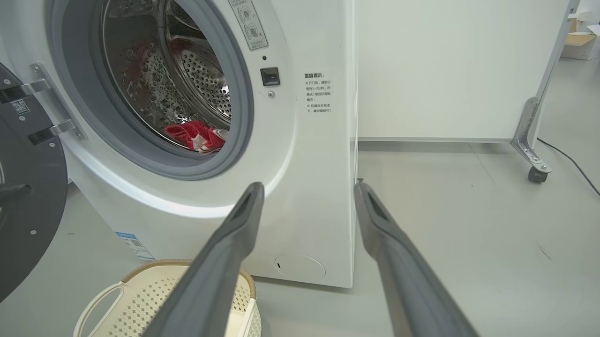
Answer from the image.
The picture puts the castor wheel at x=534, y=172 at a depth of 669 mm.
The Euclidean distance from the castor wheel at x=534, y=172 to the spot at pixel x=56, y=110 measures 1141 mm.
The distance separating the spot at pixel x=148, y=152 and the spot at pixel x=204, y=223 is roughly 156 mm.
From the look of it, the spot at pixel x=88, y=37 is 327 mm from the camera.
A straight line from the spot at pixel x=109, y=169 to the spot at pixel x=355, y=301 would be 537 mm long.
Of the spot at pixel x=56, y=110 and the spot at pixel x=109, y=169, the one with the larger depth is the spot at pixel x=109, y=169.
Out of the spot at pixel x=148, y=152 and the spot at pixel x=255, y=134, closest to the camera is the spot at pixel x=255, y=134.
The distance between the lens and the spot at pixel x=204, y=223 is 421 mm.
